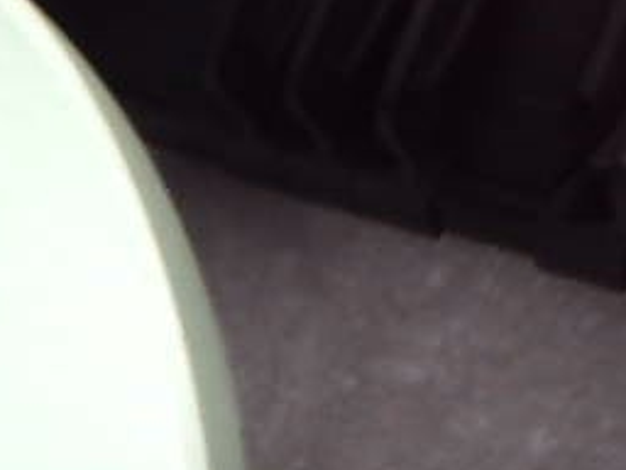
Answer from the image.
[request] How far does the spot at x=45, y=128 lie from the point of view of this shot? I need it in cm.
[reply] Approx. 17.1 centimeters
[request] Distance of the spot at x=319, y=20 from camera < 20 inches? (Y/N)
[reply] Y
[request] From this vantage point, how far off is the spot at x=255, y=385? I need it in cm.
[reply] Approx. 33.0 centimeters
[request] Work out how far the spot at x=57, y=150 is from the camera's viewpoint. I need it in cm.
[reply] Approx. 16.9 centimeters
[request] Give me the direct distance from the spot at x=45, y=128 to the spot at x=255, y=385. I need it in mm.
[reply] Approx. 173 millimeters
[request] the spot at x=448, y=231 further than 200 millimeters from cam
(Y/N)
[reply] Y
